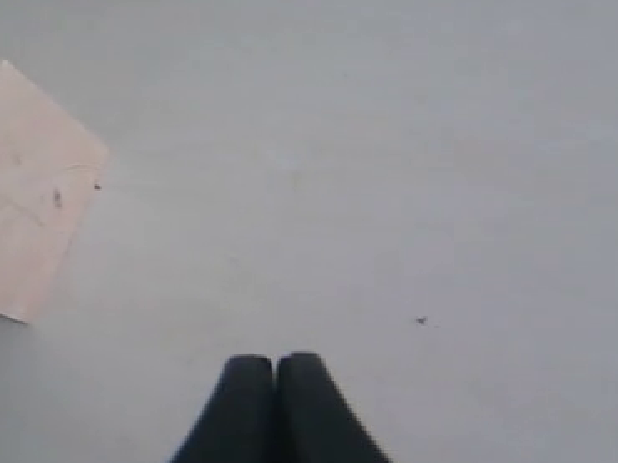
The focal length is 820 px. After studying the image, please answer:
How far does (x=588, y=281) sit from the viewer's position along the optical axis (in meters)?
0.283

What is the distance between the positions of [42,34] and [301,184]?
0.146 m

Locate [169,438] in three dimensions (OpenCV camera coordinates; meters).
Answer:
(-0.050, 0.075, 0.300)

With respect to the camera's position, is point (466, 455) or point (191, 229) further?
point (191, 229)

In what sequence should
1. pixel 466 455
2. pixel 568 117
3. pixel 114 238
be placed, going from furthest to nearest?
1. pixel 114 238
2. pixel 568 117
3. pixel 466 455

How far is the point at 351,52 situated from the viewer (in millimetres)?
328

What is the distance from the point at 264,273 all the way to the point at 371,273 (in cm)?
4.0

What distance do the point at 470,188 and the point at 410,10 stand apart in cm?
7.9

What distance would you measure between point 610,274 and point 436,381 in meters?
0.068

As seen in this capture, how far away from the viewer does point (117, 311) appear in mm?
319

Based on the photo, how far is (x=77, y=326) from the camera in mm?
321

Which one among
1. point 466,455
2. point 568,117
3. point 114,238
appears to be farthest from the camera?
point 114,238

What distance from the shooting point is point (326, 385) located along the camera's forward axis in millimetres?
108

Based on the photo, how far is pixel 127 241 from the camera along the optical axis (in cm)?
32.6

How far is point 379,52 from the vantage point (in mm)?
325

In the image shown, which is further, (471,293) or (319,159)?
(319,159)

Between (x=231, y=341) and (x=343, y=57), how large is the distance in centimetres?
12.0

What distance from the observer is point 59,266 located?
12.91 inches

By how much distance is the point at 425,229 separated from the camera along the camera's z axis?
0.301 m

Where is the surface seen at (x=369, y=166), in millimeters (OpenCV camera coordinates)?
(23, -25, 312)

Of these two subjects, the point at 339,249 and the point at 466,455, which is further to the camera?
the point at 339,249

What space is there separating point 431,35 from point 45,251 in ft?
0.566

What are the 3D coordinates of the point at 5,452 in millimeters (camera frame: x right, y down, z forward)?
(-115, 83, 313)
